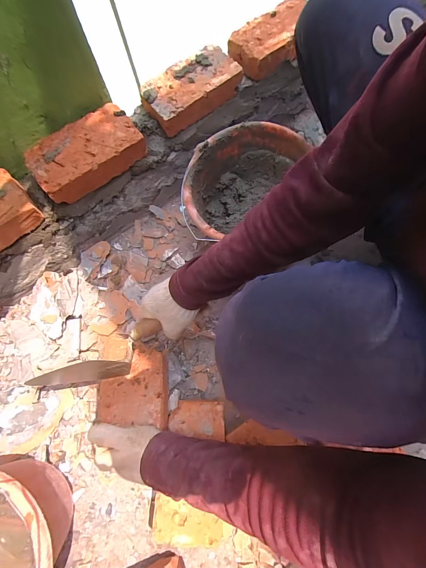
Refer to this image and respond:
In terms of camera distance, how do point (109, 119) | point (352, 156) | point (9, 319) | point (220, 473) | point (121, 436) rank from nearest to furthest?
1. point (352, 156)
2. point (220, 473)
3. point (121, 436)
4. point (109, 119)
5. point (9, 319)

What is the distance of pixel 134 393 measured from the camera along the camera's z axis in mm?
446

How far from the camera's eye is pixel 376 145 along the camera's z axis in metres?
0.227

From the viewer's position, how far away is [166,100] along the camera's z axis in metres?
0.511

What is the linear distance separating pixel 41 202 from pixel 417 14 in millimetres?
590

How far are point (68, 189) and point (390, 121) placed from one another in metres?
0.481

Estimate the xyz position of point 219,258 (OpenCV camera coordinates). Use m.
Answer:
(0.009, -0.033, 0.349)

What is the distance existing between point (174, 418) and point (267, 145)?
52.5 cm

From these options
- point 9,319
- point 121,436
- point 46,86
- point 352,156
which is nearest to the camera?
point 352,156

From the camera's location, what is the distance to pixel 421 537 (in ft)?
0.594

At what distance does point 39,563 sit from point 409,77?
557 mm

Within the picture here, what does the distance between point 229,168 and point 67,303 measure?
1.400ft

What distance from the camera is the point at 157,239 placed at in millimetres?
614

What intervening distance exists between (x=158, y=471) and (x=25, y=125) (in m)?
0.573

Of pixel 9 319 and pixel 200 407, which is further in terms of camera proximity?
pixel 9 319

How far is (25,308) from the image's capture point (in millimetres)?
561

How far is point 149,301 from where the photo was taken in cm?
40.6

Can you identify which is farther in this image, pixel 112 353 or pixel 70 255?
pixel 70 255

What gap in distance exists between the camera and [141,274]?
58.3 centimetres

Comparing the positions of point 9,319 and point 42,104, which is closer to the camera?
point 42,104

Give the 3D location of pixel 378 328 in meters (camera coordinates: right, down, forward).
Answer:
(0.101, 0.027, 0.168)

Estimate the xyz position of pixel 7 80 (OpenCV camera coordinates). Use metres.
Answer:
(-0.302, -0.299, 0.404)

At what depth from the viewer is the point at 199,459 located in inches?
13.58
